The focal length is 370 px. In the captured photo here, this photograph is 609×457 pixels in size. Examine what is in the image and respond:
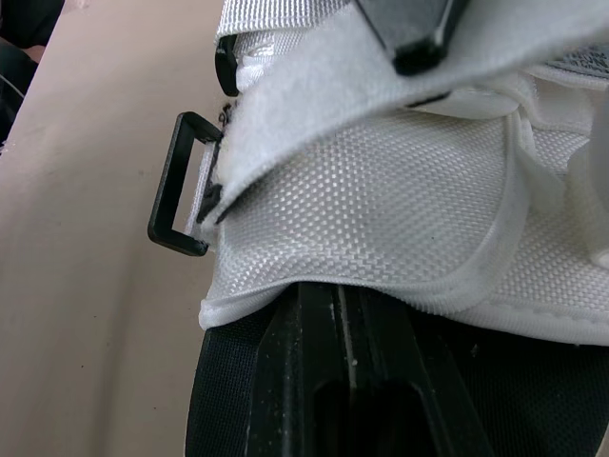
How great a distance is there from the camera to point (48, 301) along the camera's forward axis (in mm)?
147

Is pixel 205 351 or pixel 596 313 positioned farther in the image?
pixel 205 351

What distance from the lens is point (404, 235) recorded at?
6.6 centimetres

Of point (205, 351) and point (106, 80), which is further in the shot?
point (106, 80)

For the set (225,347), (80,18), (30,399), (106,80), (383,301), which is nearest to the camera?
(383,301)

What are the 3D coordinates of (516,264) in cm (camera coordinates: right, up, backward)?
(4.1, -0.7, -7.2)

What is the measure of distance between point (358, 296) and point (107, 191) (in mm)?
157

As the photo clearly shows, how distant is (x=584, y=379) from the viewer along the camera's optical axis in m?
0.08

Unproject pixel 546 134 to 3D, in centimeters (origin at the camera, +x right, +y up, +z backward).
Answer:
(5.7, 2.1, -8.7)

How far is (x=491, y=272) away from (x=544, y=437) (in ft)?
0.12

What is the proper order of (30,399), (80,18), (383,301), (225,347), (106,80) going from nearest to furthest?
(383,301)
(225,347)
(30,399)
(106,80)
(80,18)

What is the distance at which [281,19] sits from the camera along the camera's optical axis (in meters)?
0.08

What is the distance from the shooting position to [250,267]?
0.07 metres

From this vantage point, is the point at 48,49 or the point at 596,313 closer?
the point at 596,313

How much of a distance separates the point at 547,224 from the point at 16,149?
0.861ft

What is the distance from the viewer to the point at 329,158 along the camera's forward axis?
0.233 feet

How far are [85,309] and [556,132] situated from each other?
6.37 inches

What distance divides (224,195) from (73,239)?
12.8cm

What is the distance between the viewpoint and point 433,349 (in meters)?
0.06

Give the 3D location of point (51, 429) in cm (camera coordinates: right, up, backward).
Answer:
(-8.0, -6.5, -11.8)

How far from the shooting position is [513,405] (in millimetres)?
76

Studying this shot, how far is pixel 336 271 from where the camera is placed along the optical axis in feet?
0.21

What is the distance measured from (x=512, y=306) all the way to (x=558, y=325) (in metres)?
0.01
